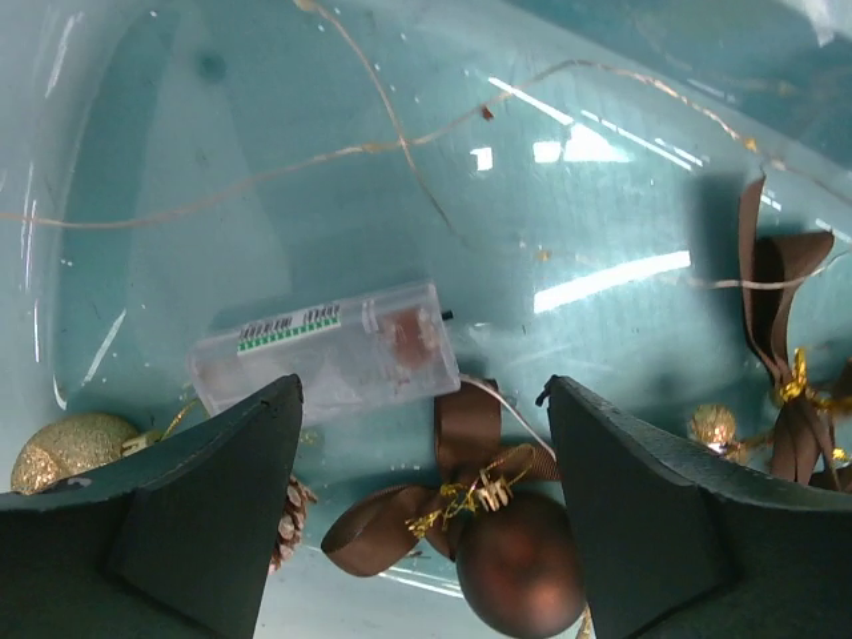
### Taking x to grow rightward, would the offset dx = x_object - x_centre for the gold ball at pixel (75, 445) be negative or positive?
negative

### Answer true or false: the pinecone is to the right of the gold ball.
true

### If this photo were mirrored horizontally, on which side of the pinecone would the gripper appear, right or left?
left

